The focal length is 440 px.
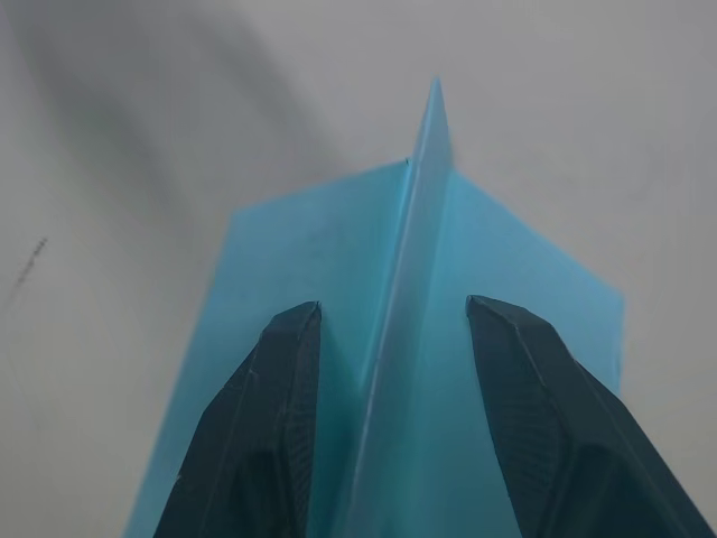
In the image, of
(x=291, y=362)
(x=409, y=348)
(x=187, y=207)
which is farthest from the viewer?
(x=187, y=207)

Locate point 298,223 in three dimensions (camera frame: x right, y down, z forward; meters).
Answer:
(-0.016, -0.012, 0.119)

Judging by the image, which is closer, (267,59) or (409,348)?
(409,348)

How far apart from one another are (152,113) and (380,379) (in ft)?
0.376

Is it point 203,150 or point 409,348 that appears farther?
point 203,150

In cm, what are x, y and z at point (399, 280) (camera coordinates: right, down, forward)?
(0.9, 0.3, 10.0)

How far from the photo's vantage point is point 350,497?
0.078 metres

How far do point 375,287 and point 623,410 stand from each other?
2.08 inches

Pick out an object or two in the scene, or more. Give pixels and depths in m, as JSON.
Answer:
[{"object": "flat wings", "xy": [481, 251], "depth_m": 0.113}]

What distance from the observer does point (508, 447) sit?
0.073 m

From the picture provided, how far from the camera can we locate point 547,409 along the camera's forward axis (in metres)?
0.064

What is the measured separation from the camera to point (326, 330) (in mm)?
97

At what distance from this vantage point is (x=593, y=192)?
0.467 ft

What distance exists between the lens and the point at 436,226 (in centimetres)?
11.6

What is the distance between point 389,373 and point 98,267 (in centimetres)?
8.4

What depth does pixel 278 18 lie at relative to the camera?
0.166m

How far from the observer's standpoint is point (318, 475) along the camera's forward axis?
8.1cm

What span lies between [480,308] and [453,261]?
2.6 cm
